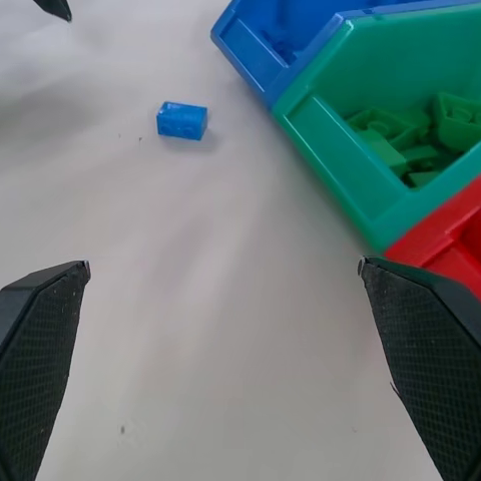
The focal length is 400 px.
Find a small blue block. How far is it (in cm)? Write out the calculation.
Location: (183, 120)
Edge pixels: (156, 117), (207, 124)
Span in the image = √((207 - 156)² + (124 - 117)²) = 51 px
Actual span ≈ 3.4 cm
Distance = focal length × actual span / span in the image = 400 × 3.4 / 51 = 26.7 cm
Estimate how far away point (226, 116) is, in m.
0.289
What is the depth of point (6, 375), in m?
0.060
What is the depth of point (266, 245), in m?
0.210
